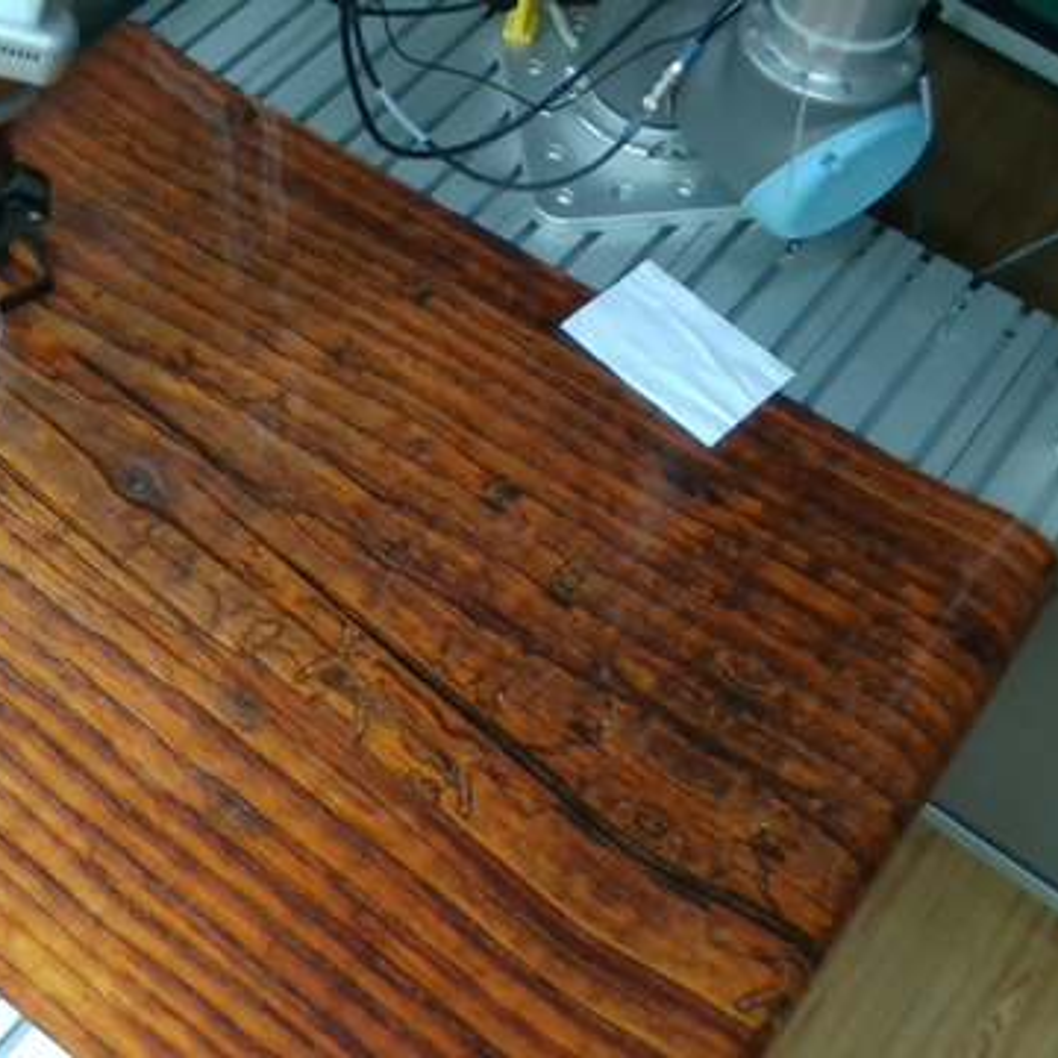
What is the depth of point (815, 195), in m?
0.858
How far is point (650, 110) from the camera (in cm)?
97.7
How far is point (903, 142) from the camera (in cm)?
85.6
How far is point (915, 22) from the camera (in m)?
0.783
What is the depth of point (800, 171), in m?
0.846
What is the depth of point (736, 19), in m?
0.882
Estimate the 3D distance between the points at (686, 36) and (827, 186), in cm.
14.3
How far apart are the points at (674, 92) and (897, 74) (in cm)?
15.2
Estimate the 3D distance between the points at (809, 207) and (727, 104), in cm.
8.5
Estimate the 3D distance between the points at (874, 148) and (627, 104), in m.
0.204
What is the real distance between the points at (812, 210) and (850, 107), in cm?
7.5
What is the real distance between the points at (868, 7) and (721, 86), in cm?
12.6
